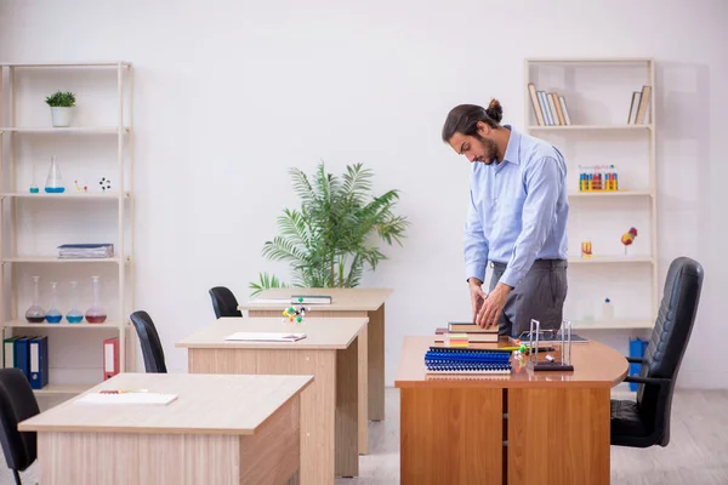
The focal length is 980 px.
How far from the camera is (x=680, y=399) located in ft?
23.1

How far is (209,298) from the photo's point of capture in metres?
7.73

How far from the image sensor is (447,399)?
3131mm

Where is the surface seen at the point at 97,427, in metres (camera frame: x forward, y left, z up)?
(2.56, 0.70, -0.49)

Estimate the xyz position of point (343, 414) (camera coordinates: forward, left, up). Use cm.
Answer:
(496, 10, -87)

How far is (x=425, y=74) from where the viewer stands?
7508 mm

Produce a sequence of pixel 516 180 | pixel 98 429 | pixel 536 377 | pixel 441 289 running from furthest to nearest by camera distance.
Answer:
pixel 441 289
pixel 516 180
pixel 536 377
pixel 98 429

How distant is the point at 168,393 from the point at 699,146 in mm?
5510

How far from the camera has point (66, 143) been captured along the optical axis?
771 centimetres

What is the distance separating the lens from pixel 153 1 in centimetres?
766

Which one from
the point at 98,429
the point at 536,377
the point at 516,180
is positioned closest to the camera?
the point at 98,429

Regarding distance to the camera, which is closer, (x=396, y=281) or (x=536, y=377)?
(x=536, y=377)

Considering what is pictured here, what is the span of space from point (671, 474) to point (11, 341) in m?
4.93

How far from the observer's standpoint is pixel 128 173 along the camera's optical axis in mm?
7684

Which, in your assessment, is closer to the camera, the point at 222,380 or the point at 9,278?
the point at 222,380

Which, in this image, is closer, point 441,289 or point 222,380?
point 222,380

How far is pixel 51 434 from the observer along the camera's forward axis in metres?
2.62

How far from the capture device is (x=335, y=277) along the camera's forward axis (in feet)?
24.7

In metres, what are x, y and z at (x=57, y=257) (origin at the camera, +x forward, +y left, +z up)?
(7.43, 2.33, -0.12)

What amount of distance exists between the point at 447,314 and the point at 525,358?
13.5 feet

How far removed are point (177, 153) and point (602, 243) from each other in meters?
3.36

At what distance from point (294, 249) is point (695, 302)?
4104mm

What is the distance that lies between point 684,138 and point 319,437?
4396 mm
